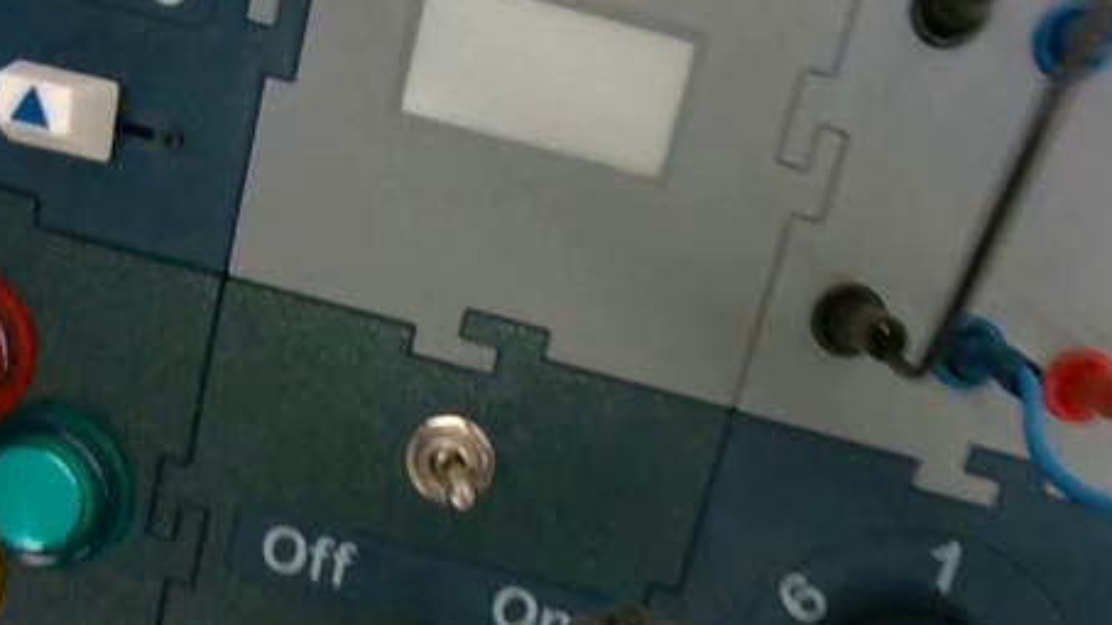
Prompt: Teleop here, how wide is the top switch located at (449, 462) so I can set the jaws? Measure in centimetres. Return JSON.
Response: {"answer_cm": 1.7}

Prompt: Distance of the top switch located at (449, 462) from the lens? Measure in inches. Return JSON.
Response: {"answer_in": 8.0}

